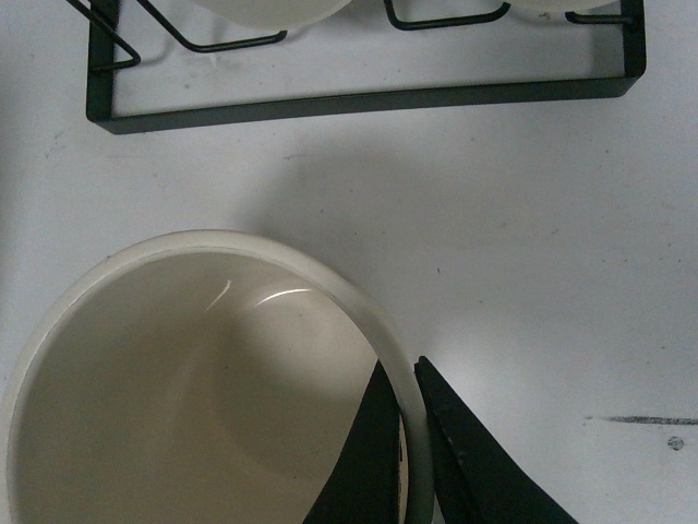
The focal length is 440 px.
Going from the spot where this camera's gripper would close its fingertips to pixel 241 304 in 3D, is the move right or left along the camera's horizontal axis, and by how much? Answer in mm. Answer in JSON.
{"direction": "left", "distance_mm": 46}

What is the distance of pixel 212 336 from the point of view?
153 millimetres

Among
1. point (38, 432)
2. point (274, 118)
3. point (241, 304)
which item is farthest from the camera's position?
point (274, 118)

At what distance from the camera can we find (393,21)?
0.170 metres

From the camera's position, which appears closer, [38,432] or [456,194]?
[38,432]

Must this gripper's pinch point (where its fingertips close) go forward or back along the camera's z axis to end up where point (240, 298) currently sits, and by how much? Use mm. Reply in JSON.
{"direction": "forward", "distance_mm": 52}

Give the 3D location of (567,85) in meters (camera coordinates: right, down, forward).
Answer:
(0.082, -0.068, 0.162)

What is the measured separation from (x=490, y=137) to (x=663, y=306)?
89 mm

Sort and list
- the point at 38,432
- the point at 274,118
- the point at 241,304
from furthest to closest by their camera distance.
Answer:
the point at 274,118 > the point at 241,304 > the point at 38,432

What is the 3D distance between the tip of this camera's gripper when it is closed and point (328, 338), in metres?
0.059

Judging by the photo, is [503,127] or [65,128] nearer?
[503,127]

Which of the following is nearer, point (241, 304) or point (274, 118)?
point (241, 304)

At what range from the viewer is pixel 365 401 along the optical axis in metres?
0.081

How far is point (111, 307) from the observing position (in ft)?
0.334

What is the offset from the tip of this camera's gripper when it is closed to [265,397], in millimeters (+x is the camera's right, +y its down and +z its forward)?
(-38, 25, 56)

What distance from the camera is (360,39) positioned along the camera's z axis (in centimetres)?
17.9

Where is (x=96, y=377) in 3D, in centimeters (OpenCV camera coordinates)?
(-6.5, 2.8, 11.0)

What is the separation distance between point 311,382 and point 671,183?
0.151 m

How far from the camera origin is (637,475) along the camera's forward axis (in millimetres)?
151

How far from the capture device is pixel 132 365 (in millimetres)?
123

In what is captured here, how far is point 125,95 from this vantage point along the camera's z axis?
197 millimetres

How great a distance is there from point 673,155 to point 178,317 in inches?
7.24

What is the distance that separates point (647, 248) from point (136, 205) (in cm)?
20.9

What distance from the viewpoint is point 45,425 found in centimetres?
9.8

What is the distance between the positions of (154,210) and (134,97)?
53 mm

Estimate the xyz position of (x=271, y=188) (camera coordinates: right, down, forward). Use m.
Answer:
(-0.033, -0.034, 0.185)

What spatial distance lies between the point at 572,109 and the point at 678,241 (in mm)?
63
